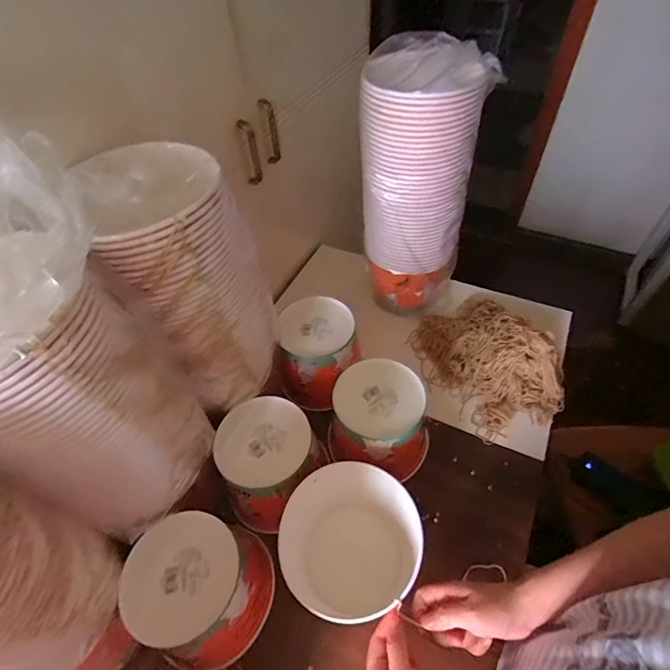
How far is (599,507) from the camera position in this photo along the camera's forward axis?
87.7cm

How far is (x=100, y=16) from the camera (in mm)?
598

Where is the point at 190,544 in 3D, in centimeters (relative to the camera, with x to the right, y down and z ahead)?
(-17.0, 24.6, 47.6)

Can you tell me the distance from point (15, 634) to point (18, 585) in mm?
38

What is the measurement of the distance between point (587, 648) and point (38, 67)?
3.312ft

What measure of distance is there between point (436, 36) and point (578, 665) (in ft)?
2.37

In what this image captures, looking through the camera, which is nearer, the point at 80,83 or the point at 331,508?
the point at 331,508

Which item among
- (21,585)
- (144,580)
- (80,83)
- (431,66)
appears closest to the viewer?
(21,585)

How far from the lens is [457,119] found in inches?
21.63

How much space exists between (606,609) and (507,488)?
28.8 cm

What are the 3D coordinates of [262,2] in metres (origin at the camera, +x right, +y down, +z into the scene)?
(-0.123, -0.564, 0.686)

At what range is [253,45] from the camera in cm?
76.4

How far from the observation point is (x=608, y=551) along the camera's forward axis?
15.80 inches

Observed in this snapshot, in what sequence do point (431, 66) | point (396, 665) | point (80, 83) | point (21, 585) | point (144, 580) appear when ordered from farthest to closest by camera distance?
point (80, 83) → point (431, 66) → point (144, 580) → point (396, 665) → point (21, 585)

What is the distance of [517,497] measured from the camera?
0.61m

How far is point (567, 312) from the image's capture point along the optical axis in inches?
33.81

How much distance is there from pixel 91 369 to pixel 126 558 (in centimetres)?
26.4

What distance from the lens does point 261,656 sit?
1.641 ft

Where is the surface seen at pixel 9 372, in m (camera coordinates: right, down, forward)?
(-0.216, 0.025, 0.268)

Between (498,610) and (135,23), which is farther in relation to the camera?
(135,23)

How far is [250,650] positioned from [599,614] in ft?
1.30

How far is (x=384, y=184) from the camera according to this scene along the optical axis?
0.63 meters

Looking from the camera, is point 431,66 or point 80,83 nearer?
point 431,66
